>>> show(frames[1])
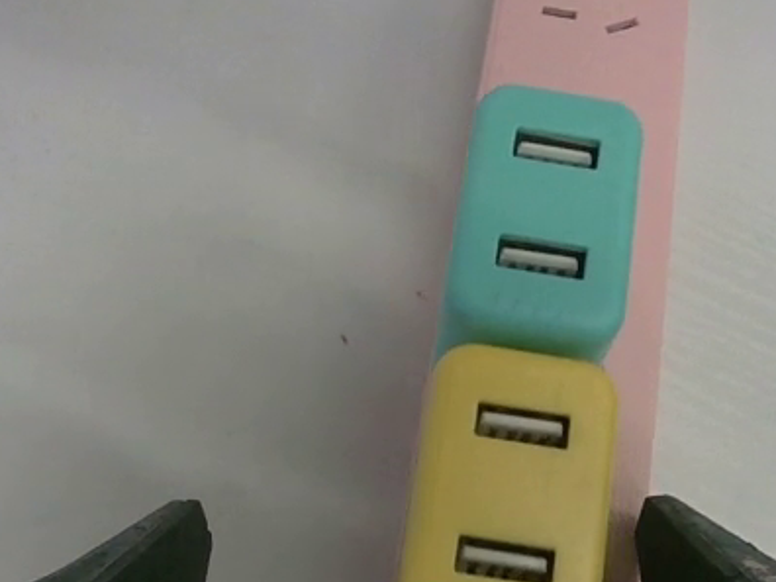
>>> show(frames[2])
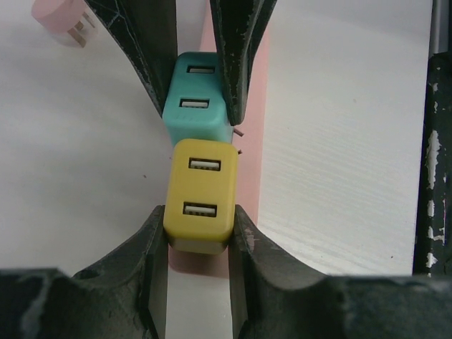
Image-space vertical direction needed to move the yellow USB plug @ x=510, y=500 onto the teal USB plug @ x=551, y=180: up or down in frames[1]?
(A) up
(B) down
A
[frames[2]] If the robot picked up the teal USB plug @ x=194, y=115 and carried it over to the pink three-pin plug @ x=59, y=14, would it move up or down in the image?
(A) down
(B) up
B
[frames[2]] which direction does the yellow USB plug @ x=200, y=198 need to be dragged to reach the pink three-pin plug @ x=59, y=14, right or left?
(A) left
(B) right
A
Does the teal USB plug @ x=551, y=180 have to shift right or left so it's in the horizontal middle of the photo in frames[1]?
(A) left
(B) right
A
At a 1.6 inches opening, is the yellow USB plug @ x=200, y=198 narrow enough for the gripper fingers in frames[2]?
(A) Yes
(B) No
A
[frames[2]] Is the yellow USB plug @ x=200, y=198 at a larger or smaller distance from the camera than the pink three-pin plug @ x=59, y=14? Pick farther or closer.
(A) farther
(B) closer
B
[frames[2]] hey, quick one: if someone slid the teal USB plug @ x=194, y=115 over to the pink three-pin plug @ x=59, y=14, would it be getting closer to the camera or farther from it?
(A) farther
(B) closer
A
